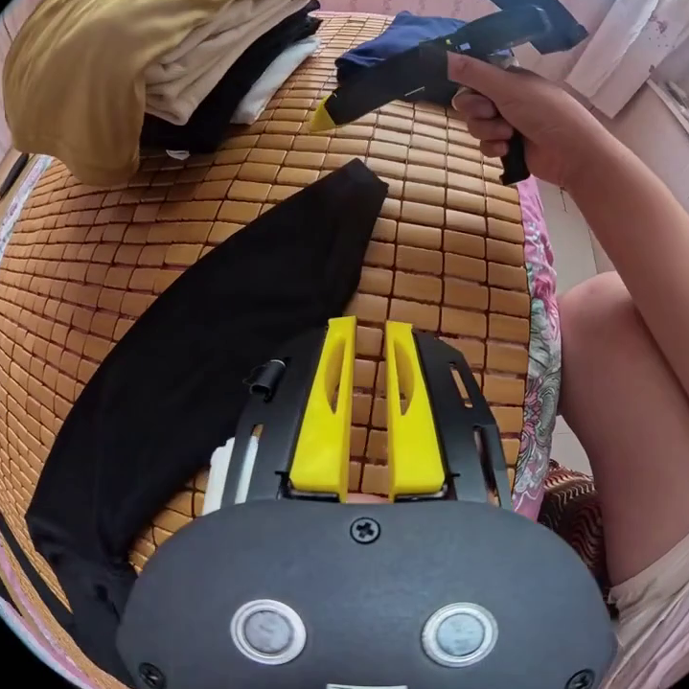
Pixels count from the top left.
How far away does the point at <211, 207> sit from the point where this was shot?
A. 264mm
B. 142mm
A
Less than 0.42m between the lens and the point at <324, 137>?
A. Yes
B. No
A
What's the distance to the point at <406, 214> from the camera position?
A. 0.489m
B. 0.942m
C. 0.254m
C
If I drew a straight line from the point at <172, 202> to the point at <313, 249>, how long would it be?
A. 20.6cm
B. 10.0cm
A
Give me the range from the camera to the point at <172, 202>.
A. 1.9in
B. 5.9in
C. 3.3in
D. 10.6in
D
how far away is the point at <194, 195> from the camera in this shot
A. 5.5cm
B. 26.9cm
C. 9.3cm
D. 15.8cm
B
